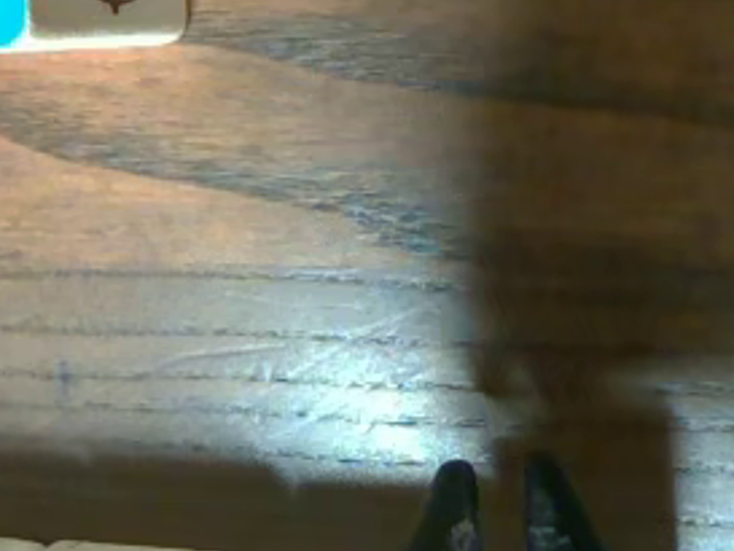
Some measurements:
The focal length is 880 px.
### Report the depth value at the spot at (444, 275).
Roughly 10.9 centimetres from the viewpoint.

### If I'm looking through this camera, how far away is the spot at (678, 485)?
10.7 centimetres from the camera.

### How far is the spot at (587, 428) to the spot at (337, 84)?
Roughly 5.3 centimetres in a straight line.

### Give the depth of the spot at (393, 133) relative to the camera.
Depth: 10.6 centimetres.

